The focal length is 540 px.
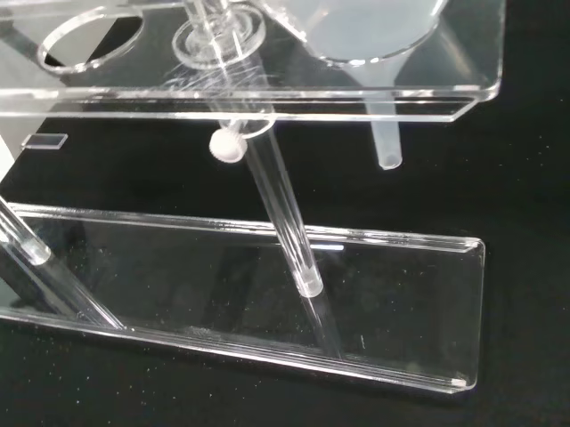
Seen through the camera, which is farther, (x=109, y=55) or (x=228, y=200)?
(x=228, y=200)

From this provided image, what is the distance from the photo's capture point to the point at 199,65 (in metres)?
0.19

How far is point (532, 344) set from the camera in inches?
11.36

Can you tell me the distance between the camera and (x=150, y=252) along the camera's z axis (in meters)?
0.39

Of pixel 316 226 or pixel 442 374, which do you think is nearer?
pixel 442 374

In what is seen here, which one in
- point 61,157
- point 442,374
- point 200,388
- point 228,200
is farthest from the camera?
point 61,157

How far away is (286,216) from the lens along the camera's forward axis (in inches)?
10.90

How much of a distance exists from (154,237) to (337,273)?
5.56 inches

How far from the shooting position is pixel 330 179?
1.305 ft

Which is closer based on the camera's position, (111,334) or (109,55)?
(109,55)

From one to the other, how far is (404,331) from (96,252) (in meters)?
0.23

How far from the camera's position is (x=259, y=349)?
32.0cm

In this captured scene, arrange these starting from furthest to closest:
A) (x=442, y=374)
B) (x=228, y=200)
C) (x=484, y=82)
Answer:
(x=228, y=200) > (x=442, y=374) > (x=484, y=82)

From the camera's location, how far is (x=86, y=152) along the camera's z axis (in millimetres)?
484

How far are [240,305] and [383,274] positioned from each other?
91 millimetres

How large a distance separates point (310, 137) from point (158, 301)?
6.84 inches

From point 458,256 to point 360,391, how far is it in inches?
4.04

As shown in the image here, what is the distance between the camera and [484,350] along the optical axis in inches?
11.49

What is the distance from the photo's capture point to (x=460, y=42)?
16.5cm

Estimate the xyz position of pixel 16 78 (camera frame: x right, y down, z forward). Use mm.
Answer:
(-105, -53, 212)

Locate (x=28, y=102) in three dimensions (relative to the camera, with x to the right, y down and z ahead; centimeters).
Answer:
(-9.7, -4.2, 20.6)

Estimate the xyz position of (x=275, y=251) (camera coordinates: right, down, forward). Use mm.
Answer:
(-8, 25, 364)

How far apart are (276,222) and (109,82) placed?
115 mm
